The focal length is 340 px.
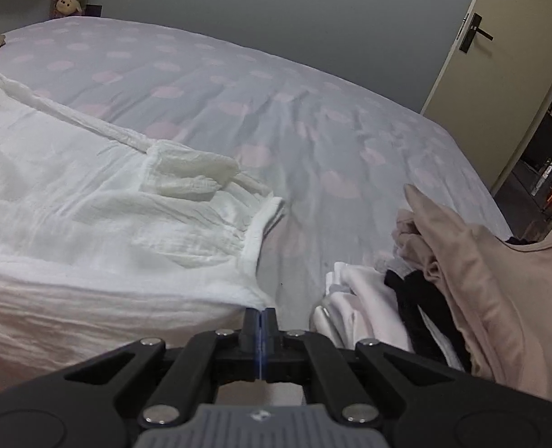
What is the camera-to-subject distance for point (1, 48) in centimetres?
66.1

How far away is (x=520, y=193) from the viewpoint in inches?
110.56

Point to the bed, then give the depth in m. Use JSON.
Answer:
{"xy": [268, 103], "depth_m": 0.729}

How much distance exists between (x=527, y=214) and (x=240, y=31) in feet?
8.989

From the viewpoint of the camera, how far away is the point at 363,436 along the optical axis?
4.9 centimetres

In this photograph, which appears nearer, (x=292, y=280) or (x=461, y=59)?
(x=292, y=280)

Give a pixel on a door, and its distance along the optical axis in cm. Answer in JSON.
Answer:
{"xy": [495, 44], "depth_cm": 142.0}

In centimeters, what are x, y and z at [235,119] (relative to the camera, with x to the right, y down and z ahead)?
(-7.5, -19.6, 61.4)

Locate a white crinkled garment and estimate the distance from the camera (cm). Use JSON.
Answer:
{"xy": [55, 202], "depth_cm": 33.0}

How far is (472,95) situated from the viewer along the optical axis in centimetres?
163.6

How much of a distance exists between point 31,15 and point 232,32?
4.415ft

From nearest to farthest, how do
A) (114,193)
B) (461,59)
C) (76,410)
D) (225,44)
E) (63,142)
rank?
(76,410) → (114,193) → (63,142) → (225,44) → (461,59)

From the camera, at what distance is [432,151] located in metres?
0.888

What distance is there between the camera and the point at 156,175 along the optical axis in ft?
1.282

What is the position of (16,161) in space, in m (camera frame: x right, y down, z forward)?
(-0.352, -0.090, 0.358)

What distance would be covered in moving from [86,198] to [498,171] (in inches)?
93.36

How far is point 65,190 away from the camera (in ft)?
1.152

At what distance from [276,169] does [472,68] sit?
1.714m

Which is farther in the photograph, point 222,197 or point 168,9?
point 168,9

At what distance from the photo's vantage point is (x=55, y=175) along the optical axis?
0.364 meters
